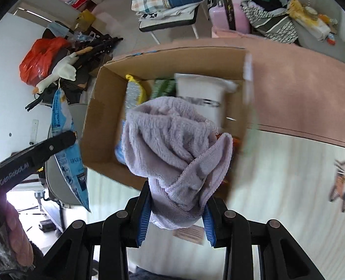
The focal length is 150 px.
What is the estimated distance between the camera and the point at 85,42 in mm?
1451

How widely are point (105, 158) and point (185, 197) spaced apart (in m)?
0.380

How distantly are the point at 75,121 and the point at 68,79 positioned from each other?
121.1 centimetres

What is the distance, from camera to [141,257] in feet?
1.189

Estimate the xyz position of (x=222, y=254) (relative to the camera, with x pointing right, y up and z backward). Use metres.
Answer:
(0.120, -0.274, -0.275)

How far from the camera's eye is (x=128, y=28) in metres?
1.665

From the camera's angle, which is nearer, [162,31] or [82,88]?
[162,31]

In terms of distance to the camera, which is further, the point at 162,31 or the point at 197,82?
the point at 162,31

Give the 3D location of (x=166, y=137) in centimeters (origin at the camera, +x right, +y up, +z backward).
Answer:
(-0.3, 0.1, -8.1)

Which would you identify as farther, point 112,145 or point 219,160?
point 112,145

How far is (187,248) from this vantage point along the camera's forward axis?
1.024ft

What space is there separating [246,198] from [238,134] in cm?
13.8

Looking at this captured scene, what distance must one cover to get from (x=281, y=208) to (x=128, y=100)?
44.7 cm

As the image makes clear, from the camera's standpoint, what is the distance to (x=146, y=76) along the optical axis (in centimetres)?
38.6

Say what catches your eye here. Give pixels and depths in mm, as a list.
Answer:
- box [94,116]: 361 mm
- bunched lilac towel [176,144]: 81 mm
- striped table mat [287,176]: 245 mm

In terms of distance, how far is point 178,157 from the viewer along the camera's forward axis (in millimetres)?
82

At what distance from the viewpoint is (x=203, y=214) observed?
0.300 ft

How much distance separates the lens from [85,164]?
33.0 centimetres
